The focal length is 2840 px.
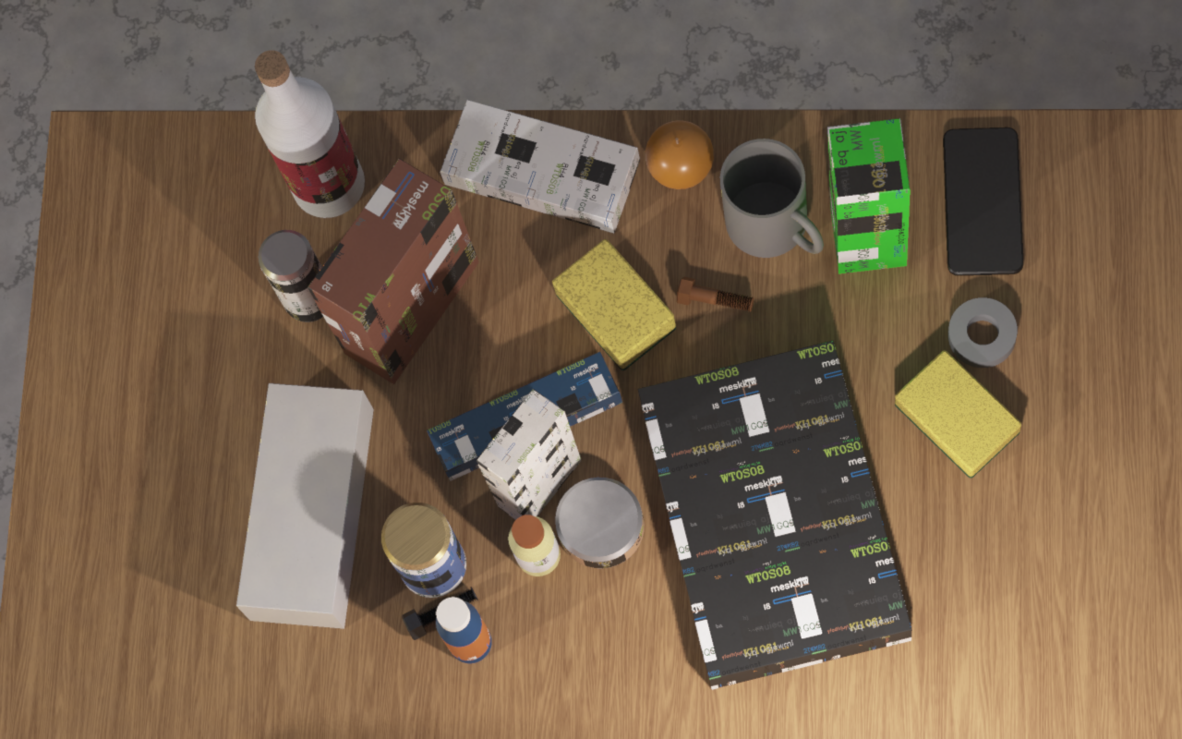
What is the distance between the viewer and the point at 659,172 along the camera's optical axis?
112.20 inches

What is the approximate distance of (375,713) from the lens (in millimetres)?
2756

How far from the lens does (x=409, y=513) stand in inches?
105.80

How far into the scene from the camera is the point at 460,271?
2.849 m

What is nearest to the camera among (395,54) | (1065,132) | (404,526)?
(404,526)

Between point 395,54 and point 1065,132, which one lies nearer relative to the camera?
point 1065,132

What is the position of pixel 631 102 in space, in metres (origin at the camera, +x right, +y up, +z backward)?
(0.055, 0.367, -3.920)

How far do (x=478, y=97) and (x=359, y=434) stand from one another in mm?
1238

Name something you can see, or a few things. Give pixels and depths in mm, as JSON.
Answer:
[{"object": "bolt", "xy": [710, 296], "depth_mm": 2834}]

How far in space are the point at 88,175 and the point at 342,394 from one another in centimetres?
39.8

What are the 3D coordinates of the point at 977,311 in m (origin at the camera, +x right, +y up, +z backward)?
(0.381, 0.057, -2.805)

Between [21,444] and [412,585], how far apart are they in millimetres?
443

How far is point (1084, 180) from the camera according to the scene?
9.371 feet

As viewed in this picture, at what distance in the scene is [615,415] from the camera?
282.6 centimetres

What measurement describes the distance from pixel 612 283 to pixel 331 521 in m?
0.367

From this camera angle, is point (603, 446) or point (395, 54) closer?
point (603, 446)

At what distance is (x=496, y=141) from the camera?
2887 millimetres

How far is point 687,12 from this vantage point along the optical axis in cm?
395.4
